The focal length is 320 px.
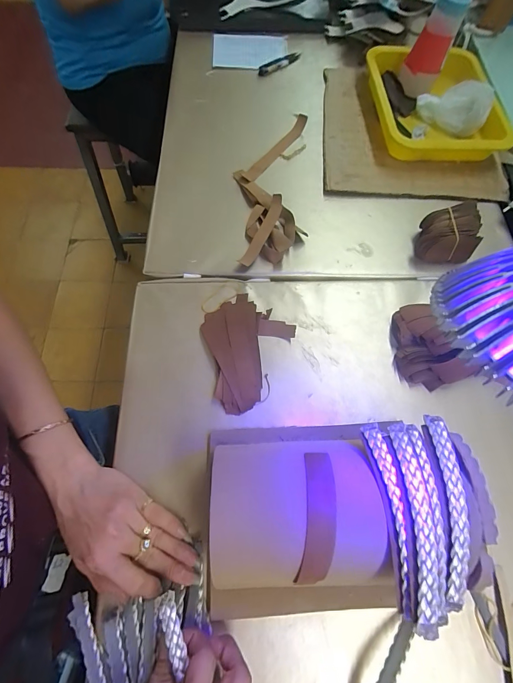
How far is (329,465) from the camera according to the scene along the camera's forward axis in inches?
9.58

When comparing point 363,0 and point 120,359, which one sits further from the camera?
point 120,359

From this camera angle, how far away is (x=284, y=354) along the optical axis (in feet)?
1.256

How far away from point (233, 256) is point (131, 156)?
911 mm

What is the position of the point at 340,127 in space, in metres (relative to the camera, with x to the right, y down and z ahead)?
(0.130, -0.332, 0.499)

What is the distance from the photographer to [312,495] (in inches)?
9.24

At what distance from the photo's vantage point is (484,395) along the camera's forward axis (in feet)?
1.180

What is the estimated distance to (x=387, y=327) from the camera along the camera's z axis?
39.9cm

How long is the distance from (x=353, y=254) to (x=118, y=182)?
1.115m

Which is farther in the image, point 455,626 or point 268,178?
point 268,178

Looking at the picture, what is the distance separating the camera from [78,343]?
1.096 m

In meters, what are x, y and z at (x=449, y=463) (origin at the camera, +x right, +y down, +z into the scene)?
(0.143, 0.090, 0.238)

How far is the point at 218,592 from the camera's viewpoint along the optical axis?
10.93 inches

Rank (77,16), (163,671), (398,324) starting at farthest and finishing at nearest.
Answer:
(77,16) → (398,324) → (163,671)

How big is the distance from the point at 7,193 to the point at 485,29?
158.4 centimetres

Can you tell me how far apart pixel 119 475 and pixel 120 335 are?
2.844 ft

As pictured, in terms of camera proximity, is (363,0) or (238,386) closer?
(238,386)

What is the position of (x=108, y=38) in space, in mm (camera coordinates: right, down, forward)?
(-252, -518, 552)

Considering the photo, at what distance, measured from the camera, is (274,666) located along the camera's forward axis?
0.898 ft

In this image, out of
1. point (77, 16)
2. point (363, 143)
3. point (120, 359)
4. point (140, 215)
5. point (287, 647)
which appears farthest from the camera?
point (140, 215)

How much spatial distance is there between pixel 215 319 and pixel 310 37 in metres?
0.546

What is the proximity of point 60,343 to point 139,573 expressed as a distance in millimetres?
1012

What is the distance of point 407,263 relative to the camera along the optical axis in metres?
0.447
